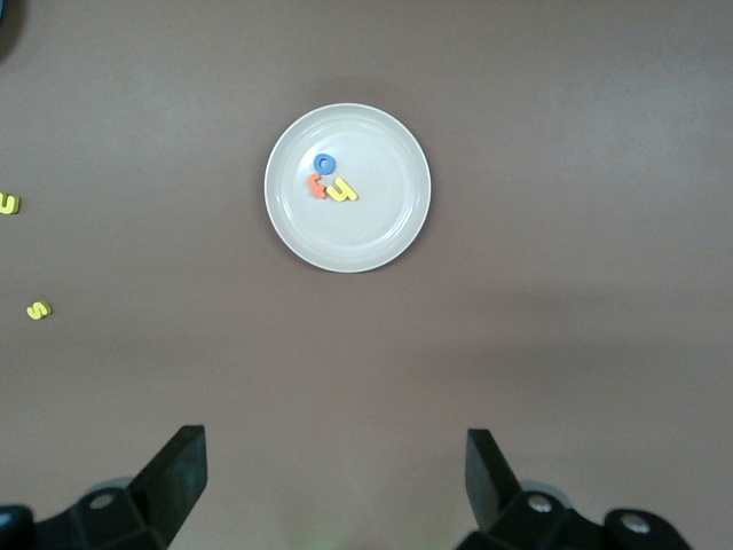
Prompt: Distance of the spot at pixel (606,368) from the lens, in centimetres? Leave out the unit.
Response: 59.2

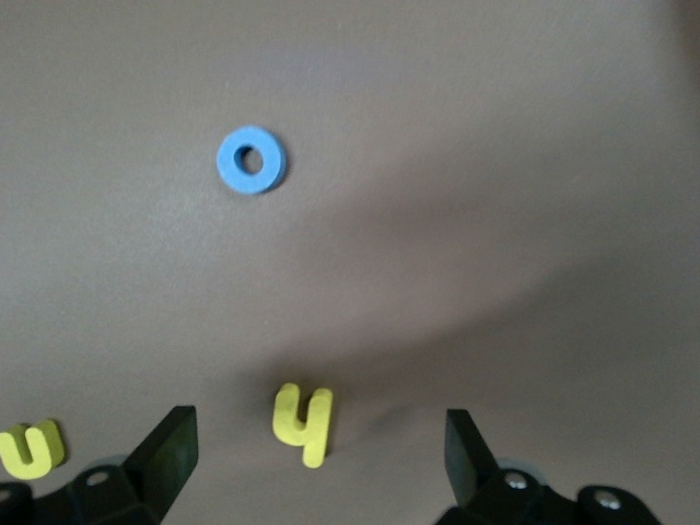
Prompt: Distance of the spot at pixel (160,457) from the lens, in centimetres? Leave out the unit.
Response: 12.1

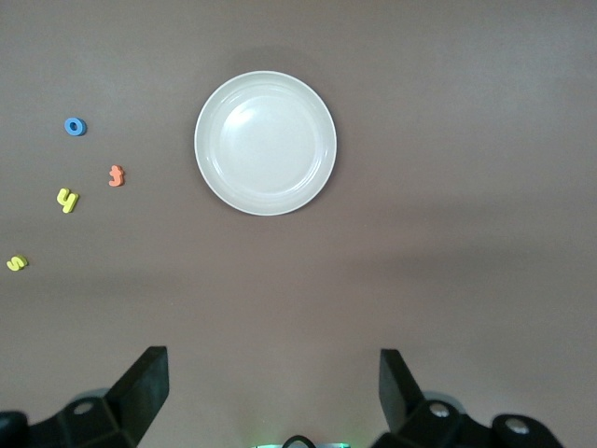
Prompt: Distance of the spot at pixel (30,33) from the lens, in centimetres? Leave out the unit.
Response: 48.6

